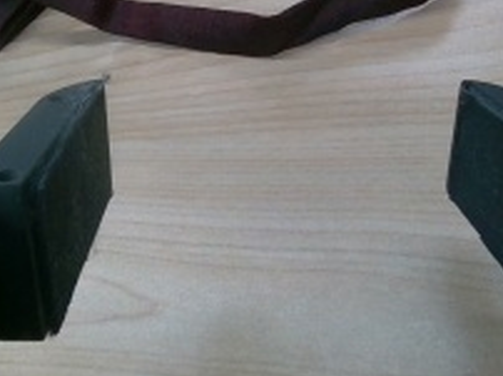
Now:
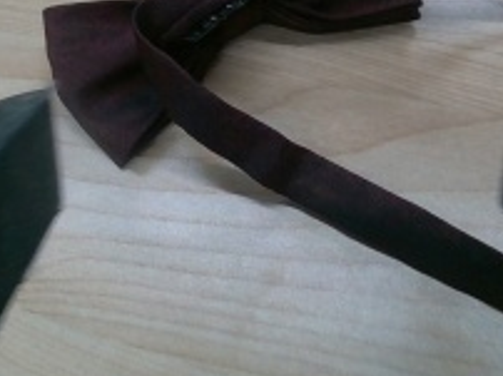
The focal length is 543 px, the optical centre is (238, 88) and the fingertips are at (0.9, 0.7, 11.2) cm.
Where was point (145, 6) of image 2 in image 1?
out of view
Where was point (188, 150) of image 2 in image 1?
[47, 29]
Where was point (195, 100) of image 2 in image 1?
out of view
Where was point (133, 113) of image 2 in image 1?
[1, 10]
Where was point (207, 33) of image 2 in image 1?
out of view
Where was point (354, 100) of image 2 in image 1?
out of view
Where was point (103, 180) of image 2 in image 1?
out of view
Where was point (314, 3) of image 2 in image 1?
out of view
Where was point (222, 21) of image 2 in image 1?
out of view
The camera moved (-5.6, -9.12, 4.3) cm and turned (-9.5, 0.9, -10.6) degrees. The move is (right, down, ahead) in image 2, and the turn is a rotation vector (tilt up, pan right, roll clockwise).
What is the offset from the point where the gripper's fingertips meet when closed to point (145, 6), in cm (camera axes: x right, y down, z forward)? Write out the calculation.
In image 1: out of view, so can't triangulate
Depth ≈ 15.9 cm
Right of the camera = (x - centre x) · depth / focal length = (145 - 238) · 15.9 / 543 = -2.7 cm
Down from the camera = (y - centre y) · depth / focal length = (6 - 88) · 15.9 / 543 = -2.4 cm
Offset = (right, down, depth) - fingertips = (-2.7, -2.4, 15.9) - (0.9, 0.7, 11.2) = (-3.6, -3.1, 4.7) cm
If I closed now, would that point be between the fingertips? no
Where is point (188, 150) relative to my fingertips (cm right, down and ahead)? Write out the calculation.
In image 1: (47, 29)
Lens distortion: small
Without the rotation = (47, 29) rotated by (9.5, -0.9, 10.6) degrees = (53, -102)
Disparity in y = -102 - 150 = -252 px
Pixels from centre = -102 - 88 = -190 px
Depth = (focal length · move down - pixels from centre · move ahead) / disparity = (543 · (-9.12) - (-190) · 4.3) / (-252) = (-4952.16 - (-817)) / (-252) = -4135.16 / (-252) = 16.4 cm
Right of the camera = (x - centre x) · depth / focal length = (188 - 238) · 16.4 / 543 = -1.5 cm
Down from the camera = (y - centre y) · depth / focal length = (150 - 88) · 16.4 / 543 = 1.9 cm
Offset = (right, down, depth) - fingertips = (-1.5, 1.9, 16.4) - (0.9, 0.7, 11.2) = (-2.4, 1.2, 5.2) cm
If I closed now, would that point be between the fingertips? no
